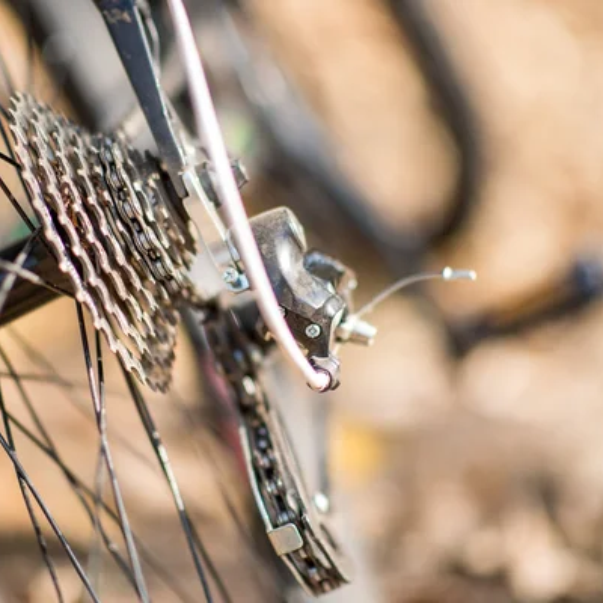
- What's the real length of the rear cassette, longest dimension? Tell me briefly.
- Tip to tip, the rear cassette measures about 11.3 cm.
